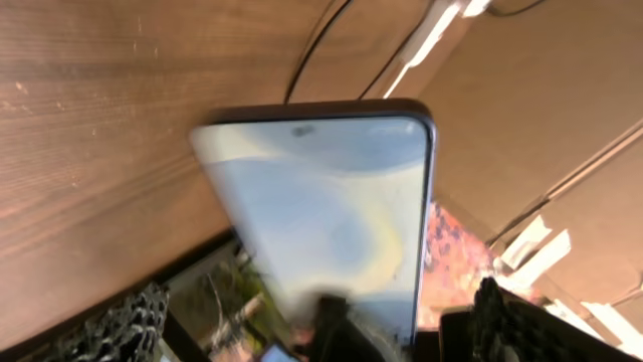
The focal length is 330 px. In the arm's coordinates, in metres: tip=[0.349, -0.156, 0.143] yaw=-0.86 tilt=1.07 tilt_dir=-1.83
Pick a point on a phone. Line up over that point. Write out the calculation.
Phone: pixel (317, 167)
Where the gripper would land: (36, 1)
Gap right in the picture ≈ 0.030 m
Gap up in the picture ≈ -0.006 m
Picture right, in the arm's axes = (cos(yaw), sin(yaw)) = (cos(-0.86), sin(-0.86)) = (0.652, -0.758)
Picture up, in the arm's axes = (-sin(yaw), cos(yaw)) = (0.758, 0.652)
Move = gap right × picture right + gap up × picture up = 0.030 × (0.652, -0.758) + (-0.006) × (0.758, 0.652) = (0.015, -0.027) m
Goal = tip + move = (0.349, -0.156) + (0.015, -0.027) = (0.364, -0.183) m
Distance to move = √(0.015² + (-0.027)²) = 0.031 m
Lined up before the move (within 0.02 m)? 0.031 ≥ 0.02, so no
